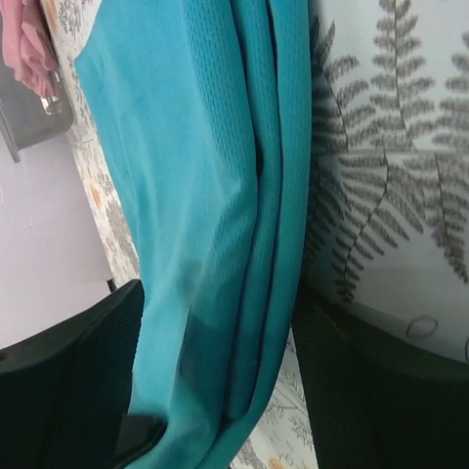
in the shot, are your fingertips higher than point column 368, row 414 Yes.
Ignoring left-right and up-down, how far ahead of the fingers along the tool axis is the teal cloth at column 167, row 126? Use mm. Approx. 65 millimeters.
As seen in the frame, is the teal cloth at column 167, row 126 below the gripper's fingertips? No.
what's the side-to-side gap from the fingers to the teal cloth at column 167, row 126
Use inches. Probably 0.9 inches to the left.
